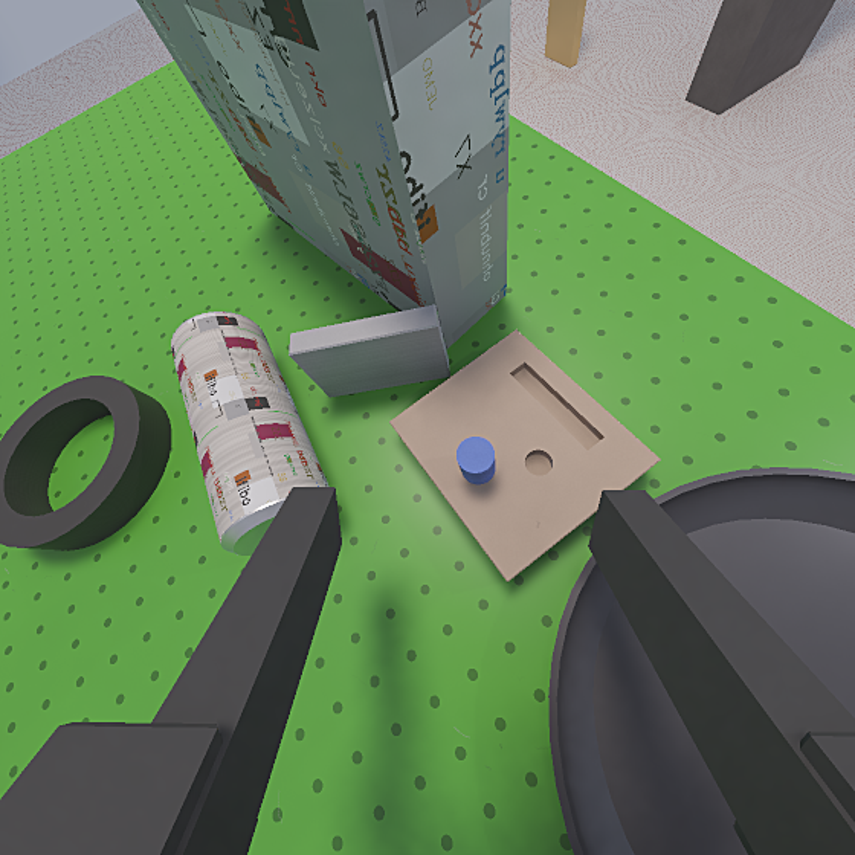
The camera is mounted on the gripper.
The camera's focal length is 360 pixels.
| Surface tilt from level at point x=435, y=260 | 90° |
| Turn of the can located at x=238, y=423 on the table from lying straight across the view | 61° |
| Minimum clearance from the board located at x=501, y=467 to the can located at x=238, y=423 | 4.2 centimetres |
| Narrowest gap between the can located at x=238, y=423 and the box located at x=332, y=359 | 1.5 centimetres |
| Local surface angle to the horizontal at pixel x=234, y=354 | 36° |
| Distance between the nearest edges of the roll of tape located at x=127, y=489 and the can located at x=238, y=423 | 3.7 centimetres |
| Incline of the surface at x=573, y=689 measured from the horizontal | 40° |
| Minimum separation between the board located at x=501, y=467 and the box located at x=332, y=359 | 1.0 centimetres |
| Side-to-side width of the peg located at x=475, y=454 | 1.7 centimetres |
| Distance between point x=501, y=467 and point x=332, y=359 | 10.4 centimetres |
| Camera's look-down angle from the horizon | 65° |
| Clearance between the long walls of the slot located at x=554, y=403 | 1.0 centimetres |
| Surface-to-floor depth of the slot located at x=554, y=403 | 0.6 centimetres |
